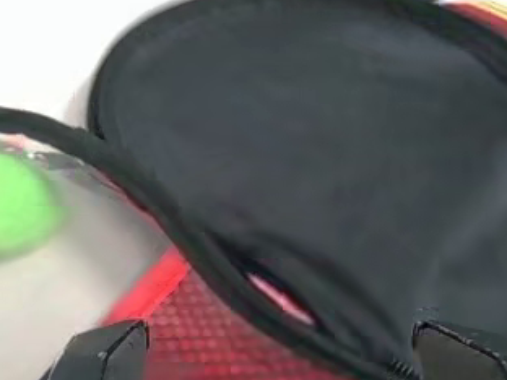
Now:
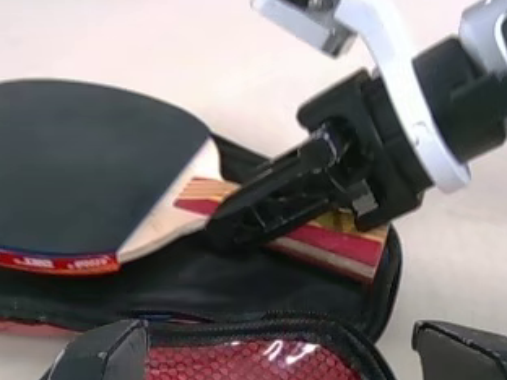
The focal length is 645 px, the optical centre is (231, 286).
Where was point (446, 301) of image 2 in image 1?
out of view
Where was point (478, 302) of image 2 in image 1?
out of view
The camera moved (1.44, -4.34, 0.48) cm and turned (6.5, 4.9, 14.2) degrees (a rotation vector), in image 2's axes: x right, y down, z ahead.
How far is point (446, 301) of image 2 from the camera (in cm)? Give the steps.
Match in image 1: out of view, so can't triangulate
Estimated depth ≈ 29.5 cm
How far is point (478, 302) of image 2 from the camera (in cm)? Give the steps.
Match in image 1: out of view, so can't triangulate
Estimated depth ≈ 29.4 cm
